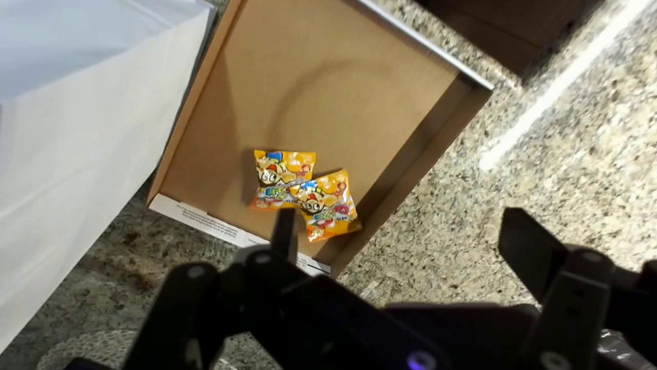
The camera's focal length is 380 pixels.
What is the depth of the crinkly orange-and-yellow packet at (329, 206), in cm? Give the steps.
True span: about 8.4 cm
Edge pixels: (303, 215), (352, 199)
Span in pixels = sqrt((352 - 303)^2 + (215 - 199)^2) = 52 px
Depth = focal length * true span / span in pixels = 380 * 8.4 / 52 = 61.4 cm
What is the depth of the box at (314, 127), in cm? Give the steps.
True span: about 33.7 cm
Edge pixels: (196, 77), (423, 174)
Span in pixels = sqrt((423 - 196)^2 + (174 - 77)^2) = 247 px
Depth = focal length * true span / span in pixels = 380 * 33.7 / 247 = 51.8 cm
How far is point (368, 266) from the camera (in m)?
0.669
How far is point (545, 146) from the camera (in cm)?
55.3
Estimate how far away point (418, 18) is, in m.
0.470
